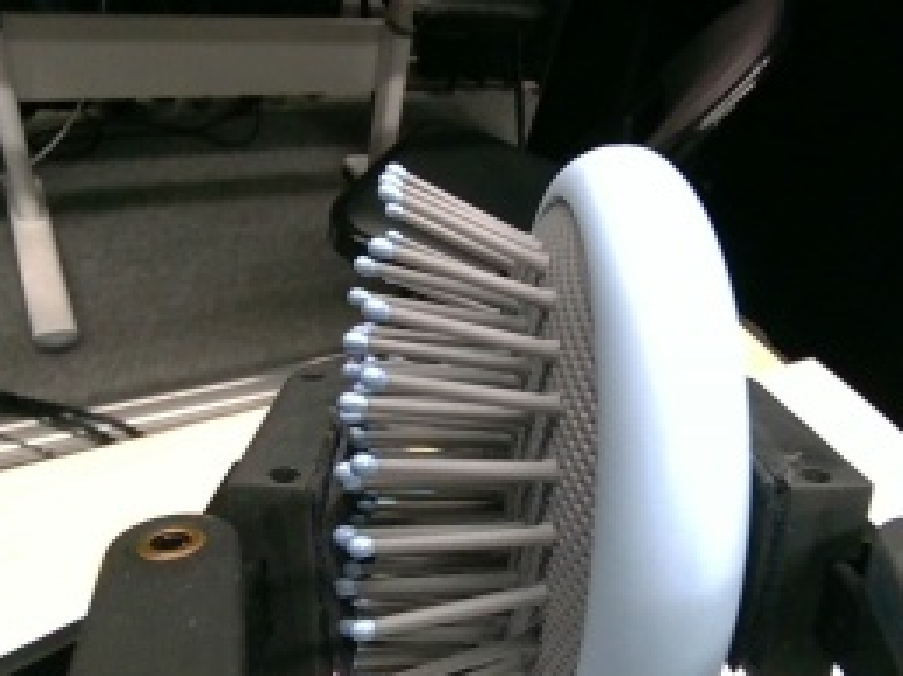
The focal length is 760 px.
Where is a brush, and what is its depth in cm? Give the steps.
Location: (537, 534)
Endpoints: (344, 493), (747, 493)
Size in the image = 747 - 344 = 403 px
True size ≈ 4.5 cm
Depth = focal length × true size / size in the image = 760 × 4.5 / 403 = 8.5 cm
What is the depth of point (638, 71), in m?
1.17
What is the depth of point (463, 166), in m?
1.10
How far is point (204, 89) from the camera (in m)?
1.46
